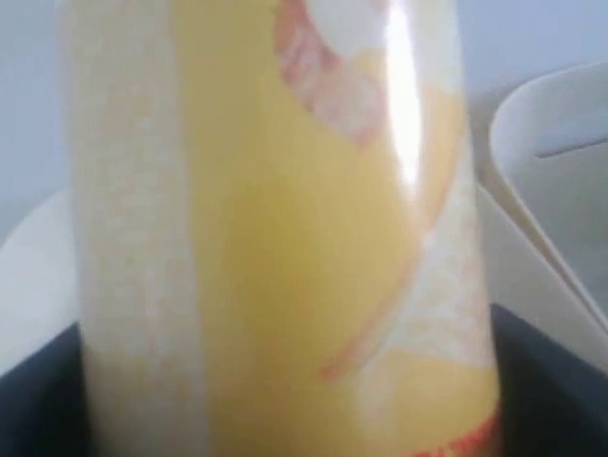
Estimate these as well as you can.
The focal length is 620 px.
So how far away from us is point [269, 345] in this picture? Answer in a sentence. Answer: From the viewpoint of this photo, point [269, 345] is 0.076 m away.
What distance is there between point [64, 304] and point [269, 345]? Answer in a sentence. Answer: A straight line from point [64, 304] to point [269, 345] would be 0.203 m long.
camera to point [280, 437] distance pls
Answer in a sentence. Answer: In this image, the depth of point [280, 437] is roughly 0.077 m.
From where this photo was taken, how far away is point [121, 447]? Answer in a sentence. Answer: The distance from the camera to point [121, 447] is 0.087 m.
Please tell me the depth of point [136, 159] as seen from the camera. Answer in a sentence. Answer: The camera depth at point [136, 159] is 0.079 m.
